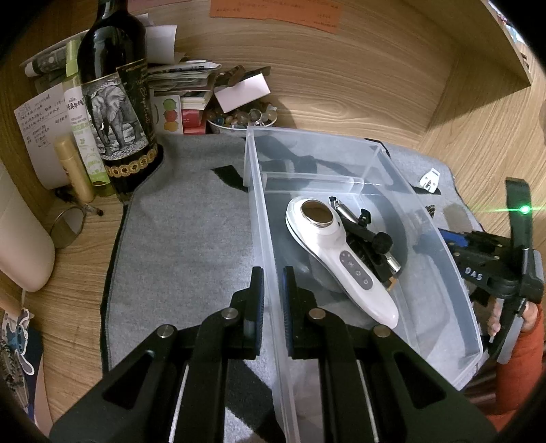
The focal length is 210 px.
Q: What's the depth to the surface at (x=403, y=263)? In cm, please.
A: In camera coordinates, the surface at (x=403, y=263) has a depth of 18cm.
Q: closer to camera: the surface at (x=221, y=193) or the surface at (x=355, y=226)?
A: Weighing the surface at (x=221, y=193) against the surface at (x=355, y=226) for camera distance, the nearer is the surface at (x=355, y=226).
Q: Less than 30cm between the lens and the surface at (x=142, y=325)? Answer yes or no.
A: yes
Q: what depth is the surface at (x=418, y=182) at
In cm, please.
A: The surface at (x=418, y=182) appears at a camera distance of 33cm.
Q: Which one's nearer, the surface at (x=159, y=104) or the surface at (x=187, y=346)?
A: The nearer to the camera, of the surface at (x=159, y=104) and the surface at (x=187, y=346), is the surface at (x=187, y=346).
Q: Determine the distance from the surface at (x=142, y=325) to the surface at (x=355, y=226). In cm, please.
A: Measured in 3D, the distance from the surface at (x=142, y=325) to the surface at (x=355, y=226) is 21cm.
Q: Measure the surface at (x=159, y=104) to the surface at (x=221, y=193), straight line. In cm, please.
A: Measured in 3D, the distance from the surface at (x=159, y=104) to the surface at (x=221, y=193) is 14cm.
